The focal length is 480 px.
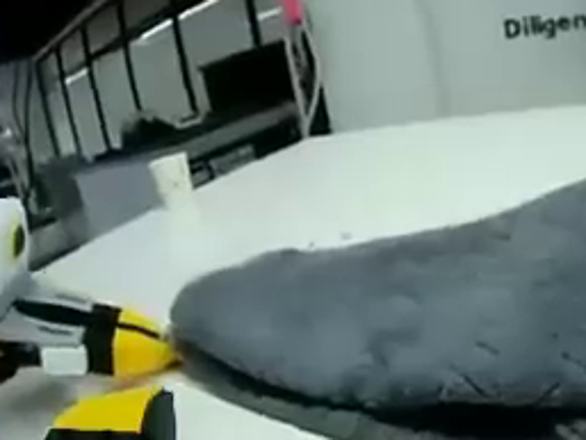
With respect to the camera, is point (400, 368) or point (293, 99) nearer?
point (400, 368)

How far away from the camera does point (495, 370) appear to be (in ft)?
0.58

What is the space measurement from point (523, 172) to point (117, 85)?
532.5 cm

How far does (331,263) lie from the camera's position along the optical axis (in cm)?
31.8

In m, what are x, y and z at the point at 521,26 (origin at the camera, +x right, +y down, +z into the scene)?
(1.157, -1.029, 2.183)

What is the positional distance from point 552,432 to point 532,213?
144 millimetres

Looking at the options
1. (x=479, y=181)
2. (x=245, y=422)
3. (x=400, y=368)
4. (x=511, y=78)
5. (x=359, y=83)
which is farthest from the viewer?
(x=359, y=83)

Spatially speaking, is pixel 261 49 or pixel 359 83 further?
pixel 261 49

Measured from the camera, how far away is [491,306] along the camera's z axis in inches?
8.42

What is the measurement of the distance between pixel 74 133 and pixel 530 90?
18.573 feet

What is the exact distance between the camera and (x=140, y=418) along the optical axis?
99mm

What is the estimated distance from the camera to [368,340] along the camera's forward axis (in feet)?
0.79

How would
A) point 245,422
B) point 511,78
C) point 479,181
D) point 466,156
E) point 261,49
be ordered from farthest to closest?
point 261,49, point 511,78, point 466,156, point 479,181, point 245,422

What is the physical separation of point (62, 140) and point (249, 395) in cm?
672.9

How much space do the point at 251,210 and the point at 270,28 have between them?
3367 millimetres

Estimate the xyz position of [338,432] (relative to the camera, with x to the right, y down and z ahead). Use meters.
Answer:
(0.017, 0.103, 0.220)

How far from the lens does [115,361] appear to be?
0.30m

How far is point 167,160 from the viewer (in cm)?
82.2

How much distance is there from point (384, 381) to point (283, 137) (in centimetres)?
268.3

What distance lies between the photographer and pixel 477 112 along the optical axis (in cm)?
250.1

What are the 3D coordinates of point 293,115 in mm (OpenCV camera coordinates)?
(-12, -631, 2906)

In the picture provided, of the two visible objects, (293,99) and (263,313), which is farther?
(293,99)

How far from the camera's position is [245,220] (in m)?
0.65
